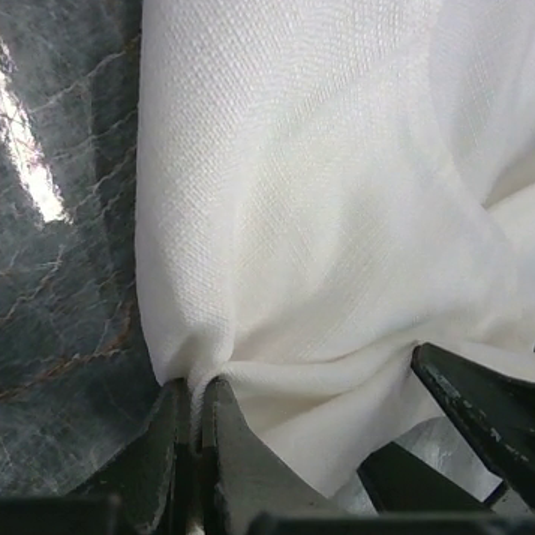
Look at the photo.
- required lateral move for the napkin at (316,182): right
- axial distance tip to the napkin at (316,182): 3.9 centimetres
